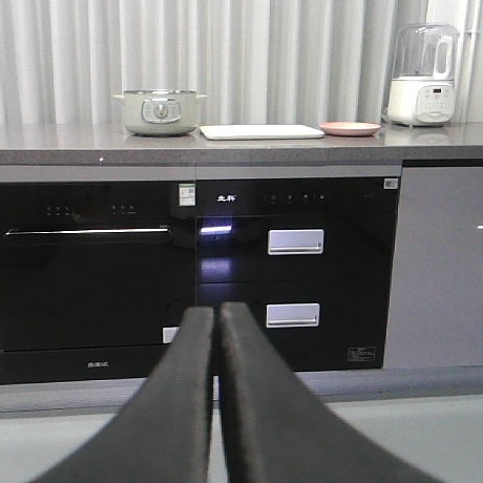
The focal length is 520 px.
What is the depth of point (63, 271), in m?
1.465
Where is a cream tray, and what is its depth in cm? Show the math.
Location: (261, 131)
Opposite edges: (201, 132), (324, 132)
Apparent size = 324 - 201 = 123 px
Real size ≈ 39.0 cm
Distance = focal length × real size / apparent size = 520 × 39.0 / 123 = 164.9 cm
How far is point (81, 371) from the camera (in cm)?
156.9
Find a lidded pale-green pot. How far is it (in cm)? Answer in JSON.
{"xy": [160, 111], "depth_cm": 157.1}
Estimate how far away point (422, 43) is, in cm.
189.2
